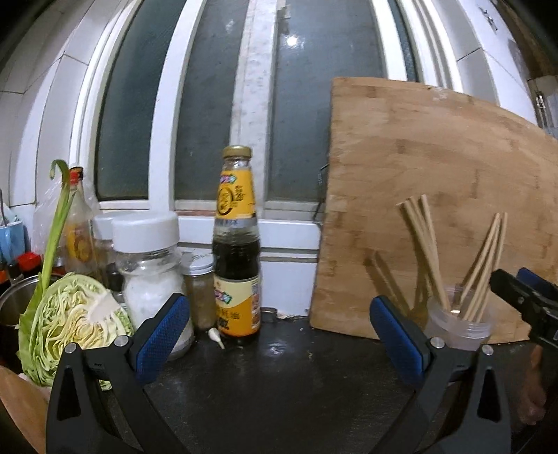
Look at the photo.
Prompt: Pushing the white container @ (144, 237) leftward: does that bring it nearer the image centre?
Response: no

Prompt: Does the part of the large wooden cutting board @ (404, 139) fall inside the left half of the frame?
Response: no

